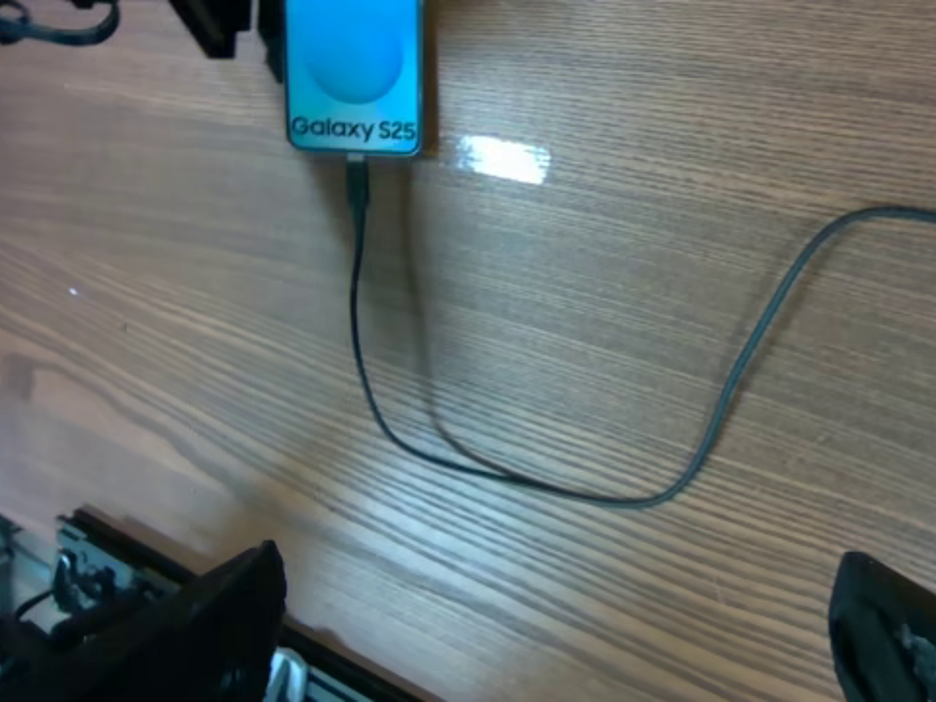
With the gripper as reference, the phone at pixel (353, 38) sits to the left.
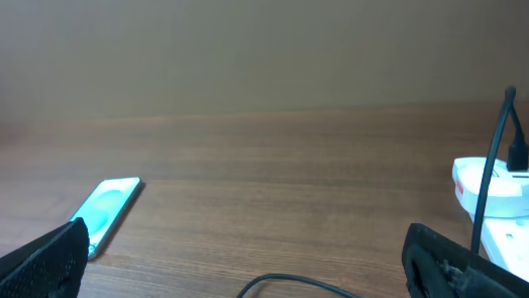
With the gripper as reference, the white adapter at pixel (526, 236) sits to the right.
